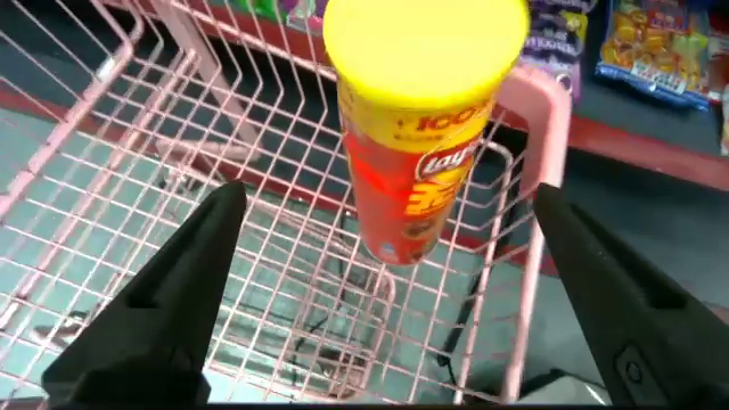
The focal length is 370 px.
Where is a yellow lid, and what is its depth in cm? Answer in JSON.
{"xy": [424, 52], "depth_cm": 13.3}
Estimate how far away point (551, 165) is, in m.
0.224
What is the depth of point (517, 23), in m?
0.134
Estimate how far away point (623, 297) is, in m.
0.084
